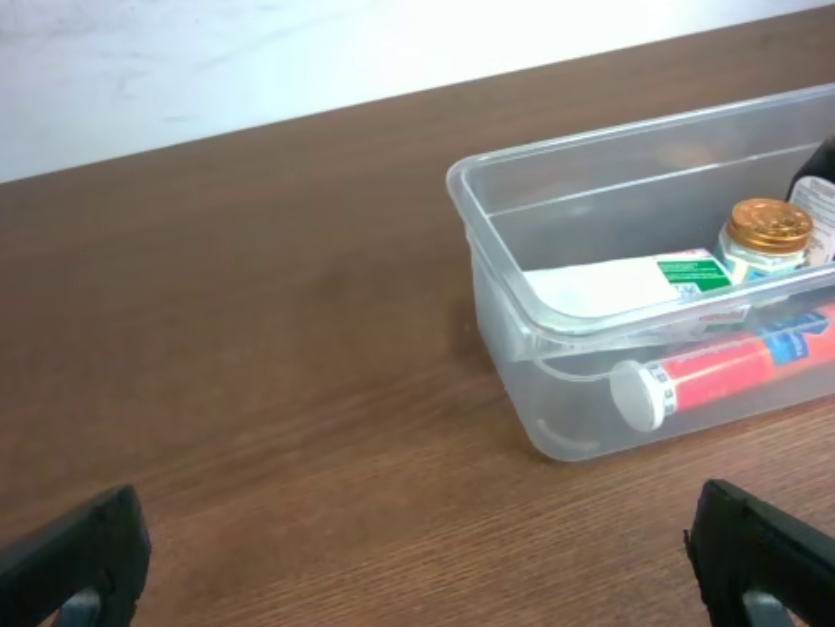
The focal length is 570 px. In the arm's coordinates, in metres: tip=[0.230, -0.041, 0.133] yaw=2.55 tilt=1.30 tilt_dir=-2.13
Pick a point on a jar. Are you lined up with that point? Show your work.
Jar: pixel (764, 234)
Where the gripper would land if it went straight down: below the picture
Error right in the picture ≈ 0.169 m
Error up in the picture ≈ 0.198 m
Picture right, in the arm's axes = (cos(yaw), sin(yaw)) = (cos(2.55), sin(2.55)) = (-0.830, 0.558)
Picture up, in the arm's axes = (-sin(yaw), cos(yaw)) = (-0.558, -0.830)
Move = error right × picture right + error up × picture up = 0.169 × (-0.830, 0.558) + 0.198 × (-0.558, -0.830) = (-0.251, -0.070) m
New position = tip + move = (0.230, -0.041) + (-0.251, -0.070) = (-0.021, -0.111) m
Distance to move = √((-0.251)² + (-0.070)²) = 0.261 m
Lined up (within 0.02 m)? 0.261 ≥ 0.02, so no
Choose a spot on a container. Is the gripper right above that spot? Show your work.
Container: pixel (621, 192)
Where the gripper would land if it went straight down: below the picture
Error right in the picture ≈ 0.096 m
Error up in the picture ≈ 0.213 m
Picture right, in the arm's axes = (cos(yaw), sin(yaw)) = (cos(2.55), sin(2.55)) = (-0.830, 0.558)
Picture up, in the arm's axes = (-sin(yaw), cos(yaw)) = (-0.558, -0.830)
Move = error right × picture right + error up × picture up = 0.096 × (-0.830, 0.558) + 0.213 × (-0.558, -0.830) = (-0.199, -0.123) m
New position = tip + move = (0.230, -0.041) + (-0.199, -0.123) = (0.031, -0.164) m
Distance to move = √((-0.199)² + (-0.123)²) = 0.234 m
Lined up (within 0.02 m)? 0.234 ≥ 0.02, so no
